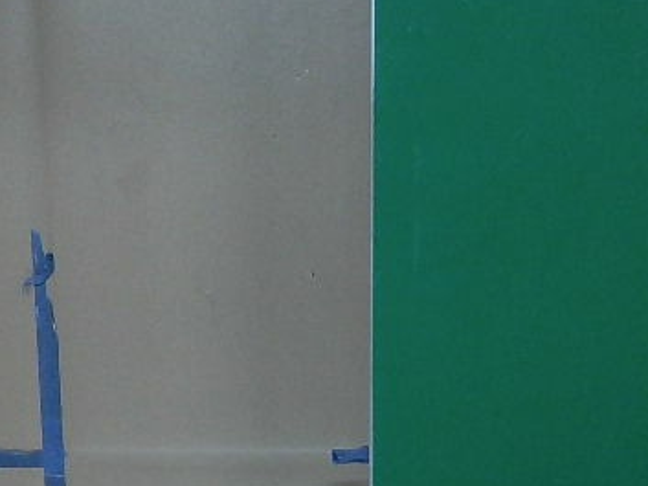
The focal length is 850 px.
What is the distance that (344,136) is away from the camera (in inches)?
15.81

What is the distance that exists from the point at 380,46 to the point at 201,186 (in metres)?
0.128

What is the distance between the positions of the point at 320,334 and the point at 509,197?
13.1 centimetres

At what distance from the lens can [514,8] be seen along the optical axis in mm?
317

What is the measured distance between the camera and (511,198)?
1.065 feet

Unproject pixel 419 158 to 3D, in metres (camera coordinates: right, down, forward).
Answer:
(0.037, -0.033, 0.326)

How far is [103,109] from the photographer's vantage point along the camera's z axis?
1.349 feet

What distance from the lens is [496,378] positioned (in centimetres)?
33.2

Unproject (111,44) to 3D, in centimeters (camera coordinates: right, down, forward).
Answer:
(-9.8, -9.2, 40.8)

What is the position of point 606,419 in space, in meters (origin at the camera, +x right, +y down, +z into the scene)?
(0.113, 0.071, 0.330)

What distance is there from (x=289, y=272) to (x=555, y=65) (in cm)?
16.2

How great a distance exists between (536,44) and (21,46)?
0.240m

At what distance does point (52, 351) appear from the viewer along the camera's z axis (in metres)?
0.426

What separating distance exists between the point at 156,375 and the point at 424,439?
0.149 metres

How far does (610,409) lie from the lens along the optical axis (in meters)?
0.330

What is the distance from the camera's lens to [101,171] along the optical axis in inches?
16.32

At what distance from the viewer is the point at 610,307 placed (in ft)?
1.069

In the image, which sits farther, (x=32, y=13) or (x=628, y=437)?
(x=32, y=13)

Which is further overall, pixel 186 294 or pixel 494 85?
pixel 186 294

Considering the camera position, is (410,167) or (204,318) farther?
(204,318)

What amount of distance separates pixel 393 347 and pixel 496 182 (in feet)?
0.251
